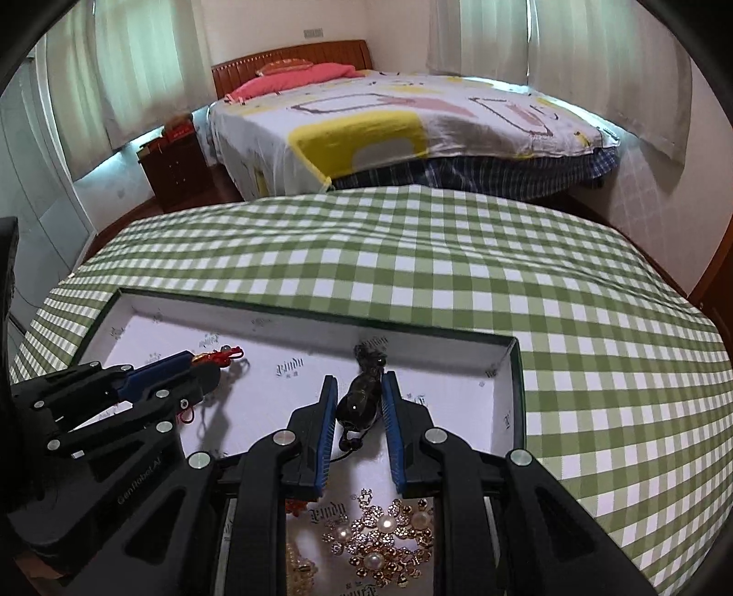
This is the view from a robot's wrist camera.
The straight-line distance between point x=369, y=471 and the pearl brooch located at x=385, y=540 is 38 mm.
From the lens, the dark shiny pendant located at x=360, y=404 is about 109 mm away.
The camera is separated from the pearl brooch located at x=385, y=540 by 99 mm.
